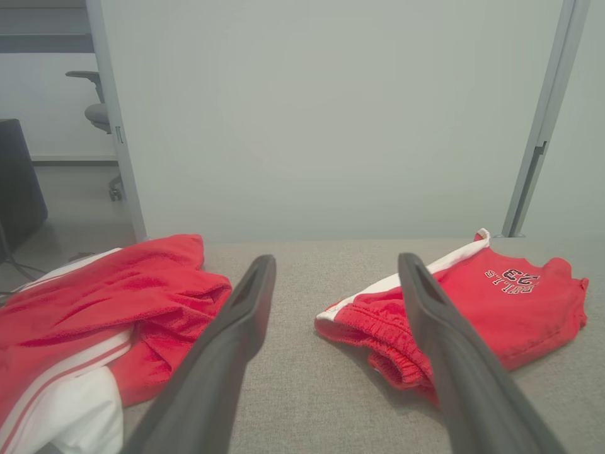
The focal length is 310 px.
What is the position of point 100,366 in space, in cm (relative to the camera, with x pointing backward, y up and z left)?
(-23.3, -10.1, 14.5)

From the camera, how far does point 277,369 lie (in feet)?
0.82

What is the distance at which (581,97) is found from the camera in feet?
2.21

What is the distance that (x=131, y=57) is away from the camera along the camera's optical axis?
659 mm

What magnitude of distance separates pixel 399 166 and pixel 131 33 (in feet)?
2.02

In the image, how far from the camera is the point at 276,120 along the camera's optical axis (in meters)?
0.71

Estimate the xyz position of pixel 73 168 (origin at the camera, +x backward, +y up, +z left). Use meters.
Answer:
(-2.636, 0.455, 1.790)

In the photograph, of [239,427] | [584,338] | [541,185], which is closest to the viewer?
[239,427]

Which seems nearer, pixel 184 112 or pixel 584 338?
pixel 584 338

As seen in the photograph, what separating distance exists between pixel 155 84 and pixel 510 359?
759mm

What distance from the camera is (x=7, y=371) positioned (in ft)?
0.69

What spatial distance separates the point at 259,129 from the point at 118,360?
569 millimetres

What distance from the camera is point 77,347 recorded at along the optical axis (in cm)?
23.1

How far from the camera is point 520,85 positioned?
0.67m

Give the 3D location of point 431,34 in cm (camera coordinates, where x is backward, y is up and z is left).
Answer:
(-63.7, 40.7, -27.1)

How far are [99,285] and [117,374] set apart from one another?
0.408ft

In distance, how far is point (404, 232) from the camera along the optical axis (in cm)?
80.0

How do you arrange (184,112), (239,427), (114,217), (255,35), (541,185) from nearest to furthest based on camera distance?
1. (239,427)
2. (255,35)
3. (184,112)
4. (541,185)
5. (114,217)

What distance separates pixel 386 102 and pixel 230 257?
49.6cm

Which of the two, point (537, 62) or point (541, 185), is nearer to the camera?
point (537, 62)

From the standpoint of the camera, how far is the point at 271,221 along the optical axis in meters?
0.80

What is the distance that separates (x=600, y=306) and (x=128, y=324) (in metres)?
0.48
